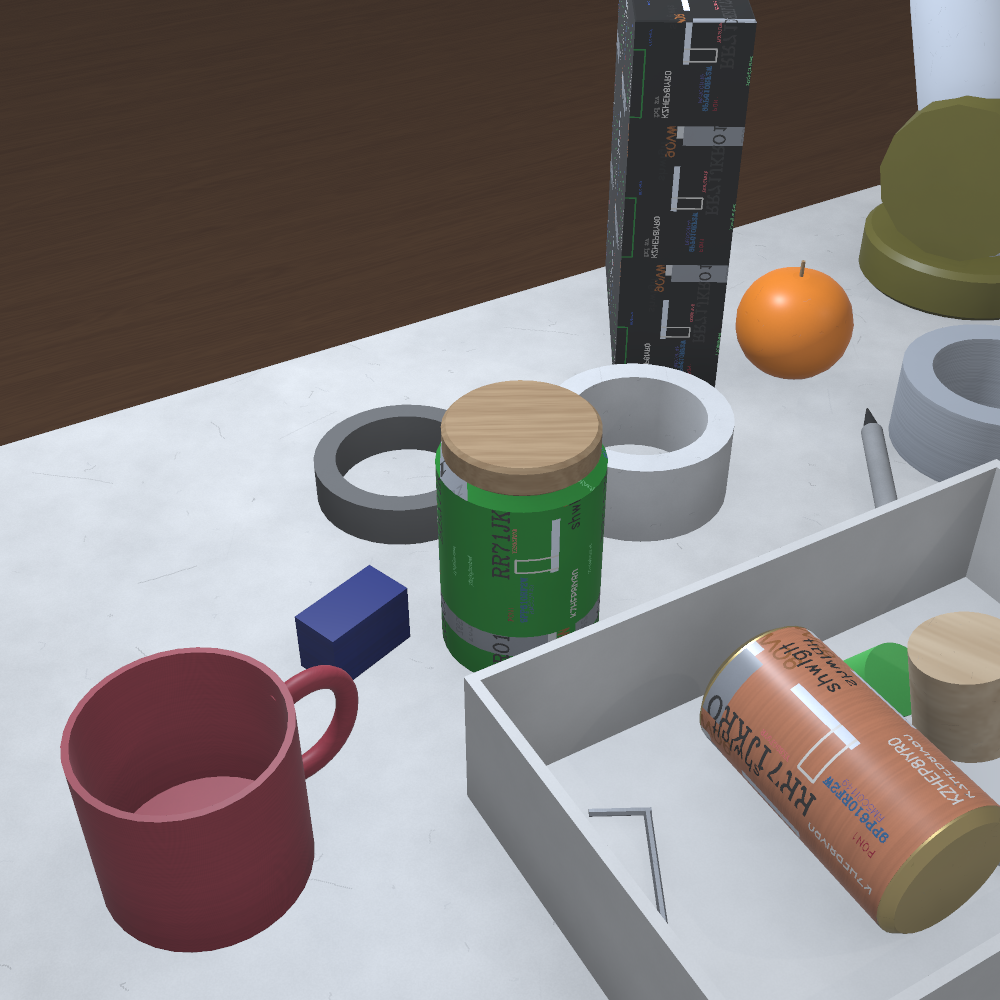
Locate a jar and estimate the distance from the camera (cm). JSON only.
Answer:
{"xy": [518, 519], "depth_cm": 57.4}

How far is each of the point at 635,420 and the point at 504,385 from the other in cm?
19.2

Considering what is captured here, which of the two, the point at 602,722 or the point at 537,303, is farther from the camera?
the point at 537,303

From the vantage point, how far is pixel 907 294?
3.007 ft

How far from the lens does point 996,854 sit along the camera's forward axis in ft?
1.715

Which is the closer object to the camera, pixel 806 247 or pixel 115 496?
pixel 115 496

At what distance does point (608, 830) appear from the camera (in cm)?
57.3

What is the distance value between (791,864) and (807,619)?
131 mm

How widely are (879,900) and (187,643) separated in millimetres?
351

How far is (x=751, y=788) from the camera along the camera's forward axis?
59.0cm

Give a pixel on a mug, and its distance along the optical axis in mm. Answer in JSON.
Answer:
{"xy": [190, 761], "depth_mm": 586}

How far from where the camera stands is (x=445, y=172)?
288.6 cm

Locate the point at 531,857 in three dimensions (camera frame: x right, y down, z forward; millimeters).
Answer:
(13, 145, 541)

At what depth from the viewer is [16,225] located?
106.14 inches

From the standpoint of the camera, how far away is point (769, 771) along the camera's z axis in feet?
1.791

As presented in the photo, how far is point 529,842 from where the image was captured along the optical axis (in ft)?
1.763

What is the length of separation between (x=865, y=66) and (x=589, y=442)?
3117 millimetres

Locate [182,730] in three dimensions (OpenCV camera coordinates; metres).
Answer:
(-0.136, 0.099, 0.573)

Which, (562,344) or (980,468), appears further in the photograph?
(562,344)
